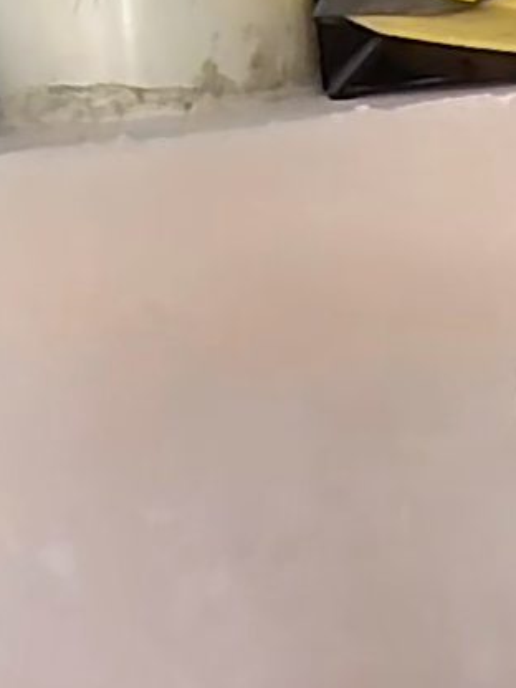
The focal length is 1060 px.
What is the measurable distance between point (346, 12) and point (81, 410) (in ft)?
0.80

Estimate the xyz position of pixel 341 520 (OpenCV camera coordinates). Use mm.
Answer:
(36, 76, 467)

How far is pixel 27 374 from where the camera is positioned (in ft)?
1.43

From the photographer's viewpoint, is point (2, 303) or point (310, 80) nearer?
point (2, 303)

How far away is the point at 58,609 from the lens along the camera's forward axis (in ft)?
1.51

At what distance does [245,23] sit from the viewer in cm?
58.9

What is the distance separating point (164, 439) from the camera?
1.493 ft

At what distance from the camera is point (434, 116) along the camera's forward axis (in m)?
0.45

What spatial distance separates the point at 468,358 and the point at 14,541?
0.699 feet

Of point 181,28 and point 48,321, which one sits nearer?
point 48,321

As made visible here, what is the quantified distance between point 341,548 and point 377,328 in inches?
3.82

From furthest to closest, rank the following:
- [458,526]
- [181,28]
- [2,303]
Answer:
[181,28]
[458,526]
[2,303]

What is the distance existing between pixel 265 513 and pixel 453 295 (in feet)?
0.41

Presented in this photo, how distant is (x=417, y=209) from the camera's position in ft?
1.49

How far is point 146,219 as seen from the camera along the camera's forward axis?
1.412ft

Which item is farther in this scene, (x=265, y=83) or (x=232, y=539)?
(x=265, y=83)

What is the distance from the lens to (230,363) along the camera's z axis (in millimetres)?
453

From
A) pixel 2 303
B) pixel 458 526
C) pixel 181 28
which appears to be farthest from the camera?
pixel 181 28

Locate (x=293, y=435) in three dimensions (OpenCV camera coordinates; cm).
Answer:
(1.5, 4.0, 46.2)

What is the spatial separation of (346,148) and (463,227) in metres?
0.07

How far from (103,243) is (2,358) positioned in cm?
6.3

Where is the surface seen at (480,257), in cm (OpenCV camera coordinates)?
(9.7, -3.8, 46.6)

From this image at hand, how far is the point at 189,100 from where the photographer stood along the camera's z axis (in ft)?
1.90
